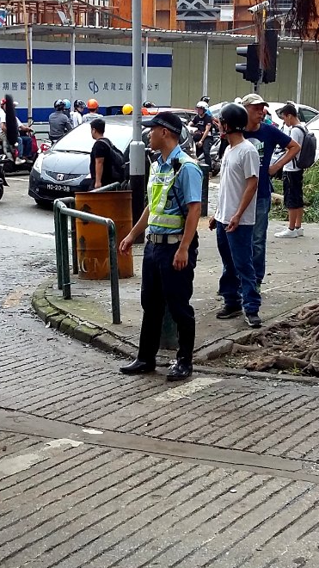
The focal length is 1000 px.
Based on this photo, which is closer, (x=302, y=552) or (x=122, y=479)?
(x=302, y=552)

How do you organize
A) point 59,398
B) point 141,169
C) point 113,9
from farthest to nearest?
point 113,9 → point 141,169 → point 59,398

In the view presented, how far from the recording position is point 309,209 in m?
16.7

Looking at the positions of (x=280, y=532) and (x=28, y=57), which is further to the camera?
(x=28, y=57)

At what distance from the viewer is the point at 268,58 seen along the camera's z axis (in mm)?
13367

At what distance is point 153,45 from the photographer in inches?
1250

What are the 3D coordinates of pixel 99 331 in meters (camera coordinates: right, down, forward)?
(-0.51, 0.41, 8.51)

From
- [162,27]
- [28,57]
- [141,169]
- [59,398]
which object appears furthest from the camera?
[162,27]

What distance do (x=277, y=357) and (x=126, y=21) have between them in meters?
25.7

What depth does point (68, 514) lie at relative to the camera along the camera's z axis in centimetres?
485

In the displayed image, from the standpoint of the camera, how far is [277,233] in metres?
14.5

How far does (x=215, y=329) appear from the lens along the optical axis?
8563 mm

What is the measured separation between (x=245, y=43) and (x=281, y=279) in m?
24.3

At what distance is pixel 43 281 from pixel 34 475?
19.9 feet

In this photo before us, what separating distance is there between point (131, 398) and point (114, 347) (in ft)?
4.22

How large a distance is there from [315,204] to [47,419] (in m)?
11.3

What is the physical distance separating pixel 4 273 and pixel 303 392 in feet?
19.4

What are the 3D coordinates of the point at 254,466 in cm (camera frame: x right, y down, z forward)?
(53, 101, 551)

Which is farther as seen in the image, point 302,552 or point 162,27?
point 162,27

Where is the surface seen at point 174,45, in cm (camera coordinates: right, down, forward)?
(49, -797, 3331)

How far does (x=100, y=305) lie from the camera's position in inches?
372

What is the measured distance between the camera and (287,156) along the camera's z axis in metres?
9.66

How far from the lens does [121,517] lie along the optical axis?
4.81 m
